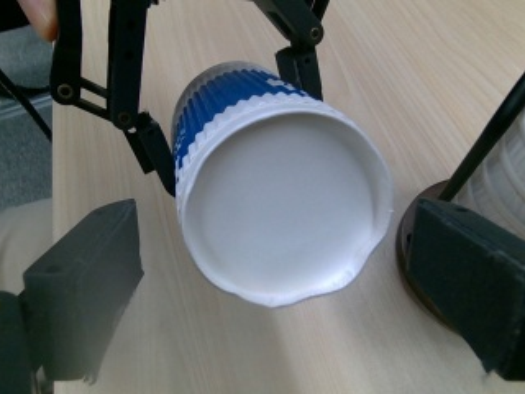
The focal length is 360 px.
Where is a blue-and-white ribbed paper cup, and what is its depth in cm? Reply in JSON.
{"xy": [284, 184], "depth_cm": 9.8}
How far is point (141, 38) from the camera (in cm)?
12.6
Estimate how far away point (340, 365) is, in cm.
20.2
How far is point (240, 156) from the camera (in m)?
0.092
